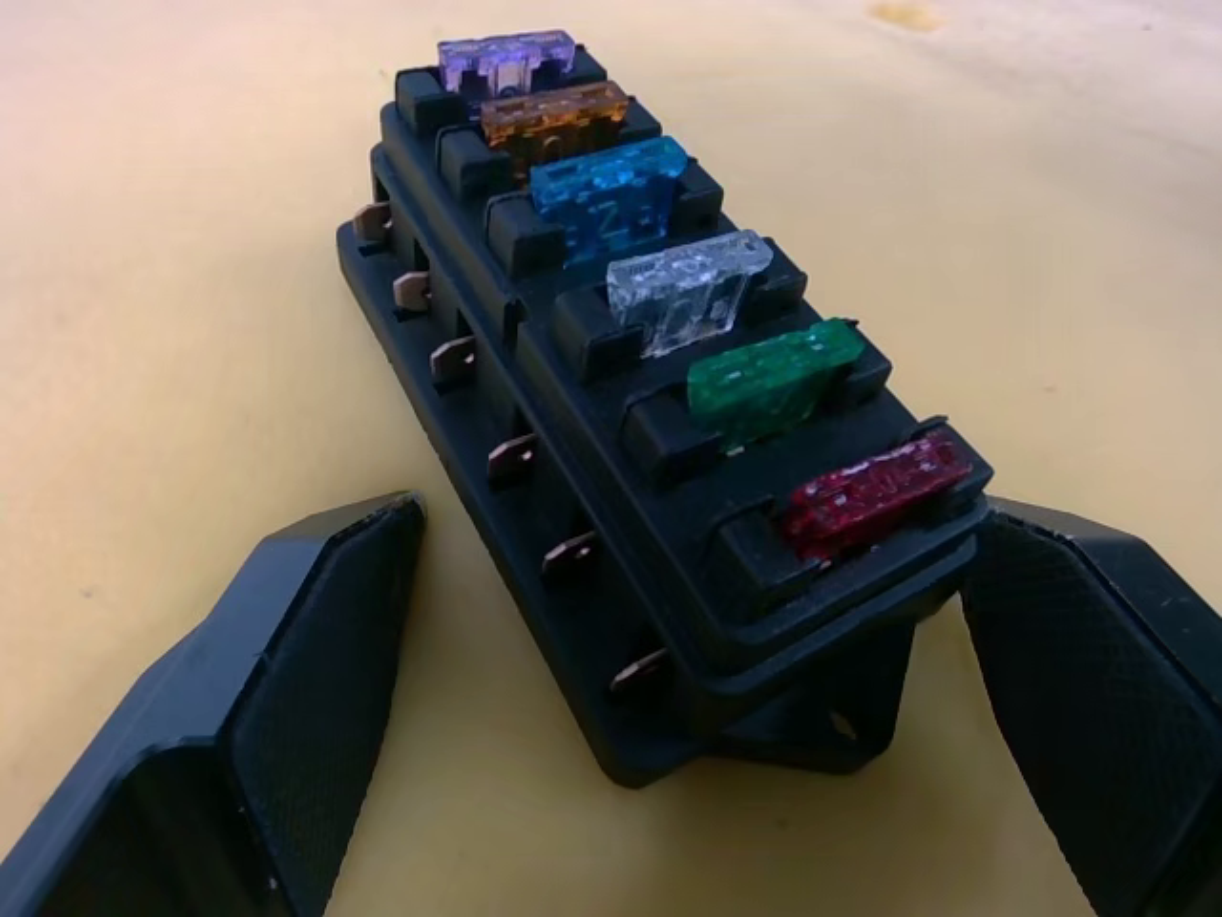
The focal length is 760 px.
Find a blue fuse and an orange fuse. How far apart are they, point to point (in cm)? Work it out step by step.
Blue fuse: at (608, 195), depth ≈ 9.2 cm
Orange fuse: at (541, 128), depth ≈ 10.0 cm
Gap across the image ≈ 1.5 cm
Depth gap = 10.0 - 9.2 = 0.8 cm
Distance = √(gap across the image² + depth gap²) = √(1.5² + 0.8²) = 1.7 cm
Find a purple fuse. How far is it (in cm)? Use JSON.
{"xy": [506, 62], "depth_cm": 10.7}
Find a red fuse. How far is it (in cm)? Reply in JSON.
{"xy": [846, 511], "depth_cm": 7.1}
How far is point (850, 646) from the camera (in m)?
0.08
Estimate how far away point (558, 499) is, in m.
0.09
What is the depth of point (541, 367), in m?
0.09
